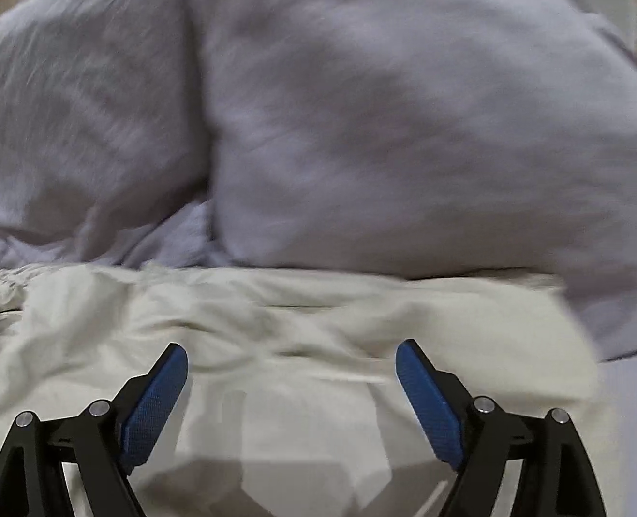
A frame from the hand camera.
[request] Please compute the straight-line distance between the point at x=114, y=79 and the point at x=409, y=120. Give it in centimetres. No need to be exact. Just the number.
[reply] 21
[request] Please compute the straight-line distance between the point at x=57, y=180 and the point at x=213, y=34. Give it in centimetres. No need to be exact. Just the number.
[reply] 18
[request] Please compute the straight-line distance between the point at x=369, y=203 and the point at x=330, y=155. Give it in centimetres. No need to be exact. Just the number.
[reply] 3
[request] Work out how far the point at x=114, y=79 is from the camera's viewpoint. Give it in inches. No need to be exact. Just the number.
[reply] 6
